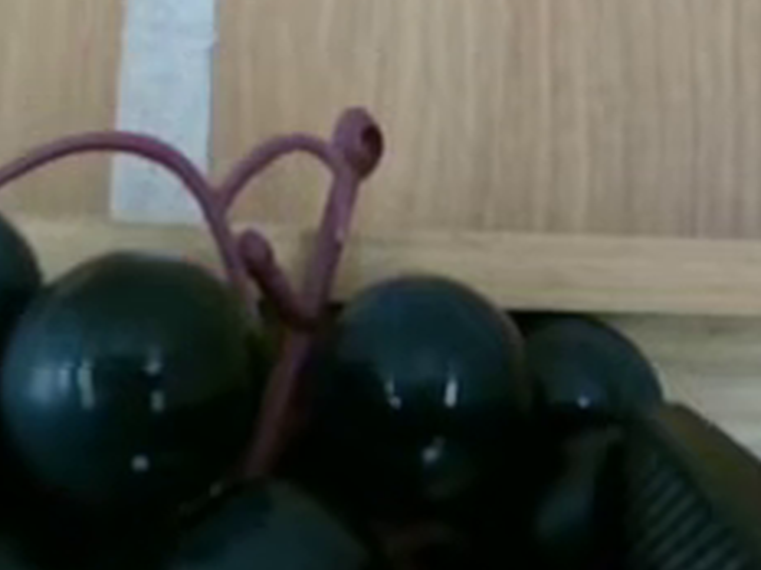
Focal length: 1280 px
<question>How far away does the grapes sit from the point where this was shot?</question>
<answer>Somewhere near 9.9 centimetres.</answer>
<question>To grasp one of the grapes, what opening width is needed?</question>
<answer>roughly 2.1 centimetres</answer>
